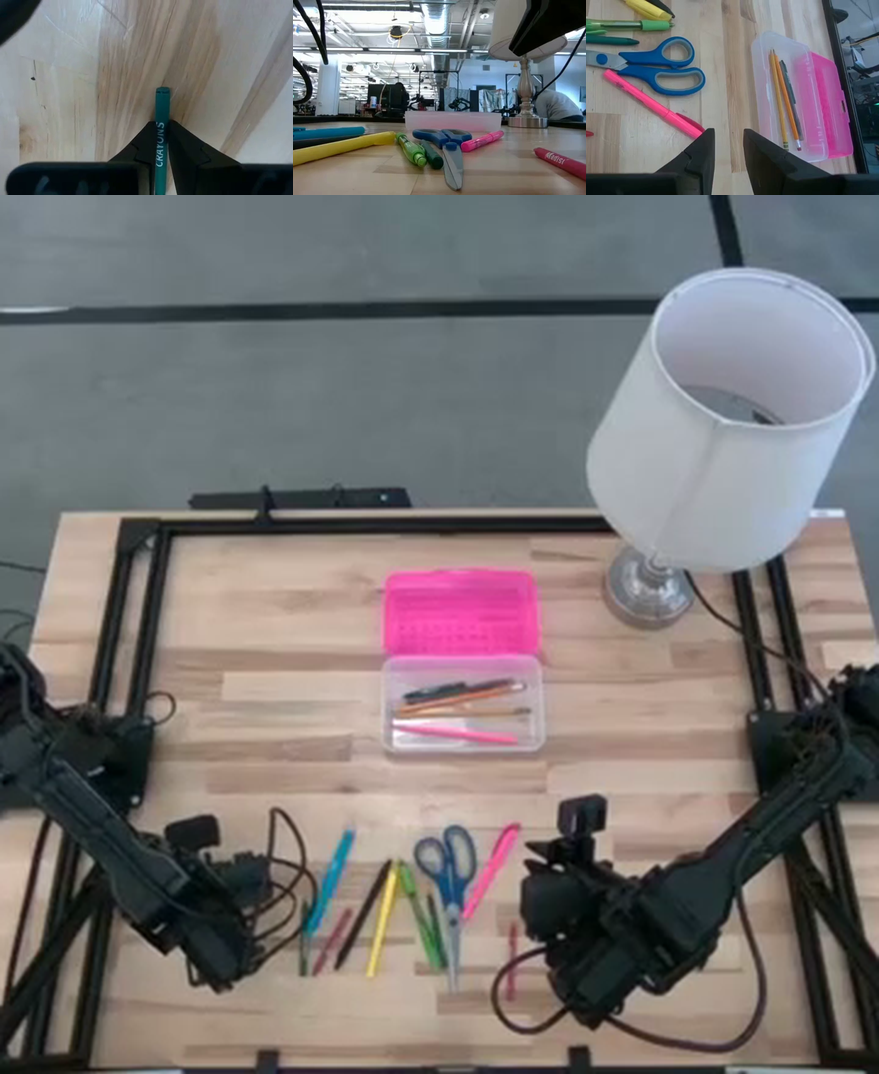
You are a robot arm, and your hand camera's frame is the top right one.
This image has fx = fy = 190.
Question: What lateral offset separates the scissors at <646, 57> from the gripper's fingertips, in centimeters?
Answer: left by 8.4

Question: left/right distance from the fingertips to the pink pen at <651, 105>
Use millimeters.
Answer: left by 76

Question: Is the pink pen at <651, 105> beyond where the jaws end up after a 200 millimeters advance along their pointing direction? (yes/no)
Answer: No

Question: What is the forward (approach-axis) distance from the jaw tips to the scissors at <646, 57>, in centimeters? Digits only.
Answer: 11.4

